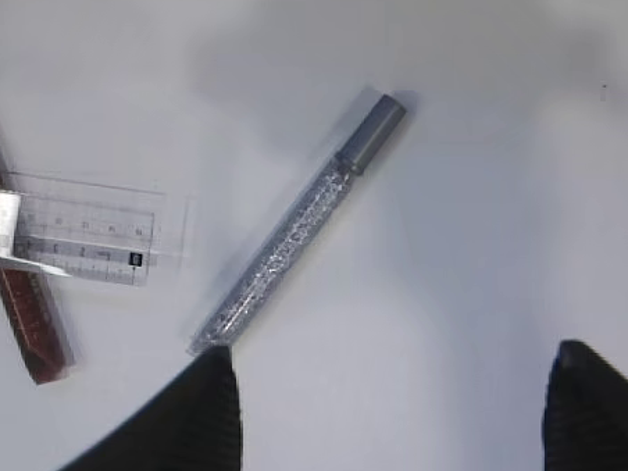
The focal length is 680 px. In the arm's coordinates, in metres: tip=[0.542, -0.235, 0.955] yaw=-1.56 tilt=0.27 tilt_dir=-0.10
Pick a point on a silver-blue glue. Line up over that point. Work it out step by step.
Silver-blue glue: pixel (299, 225)
Going straight down, the gripper lands at: (371, 221)
Error right in the picture ≈ -0.029 m
Error up in the picture ≈ 0.000 m
Picture right, in the arm's axes = (cos(yaw), sin(yaw)) = (cos(-1.56), sin(-1.56)) = (0.011, -1.000)
Picture up, in the arm's axes = (-sin(yaw), cos(yaw)) = (1.000, 0.011)
Move = error right × picture right + error up × picture up = -0.029 × (0.011, -1.000) + 0.000 × (1.000, 0.011) = (0.000, 0.029) m
Target = tip + move = (0.542, -0.235) + (0.000, 0.029) = (0.542, -0.206) m
Length of the move = √(0.000² + 0.029²) = 0.029 m
Lined up before moving (within 0.02 m)? 0.029 ≥ 0.02, so no
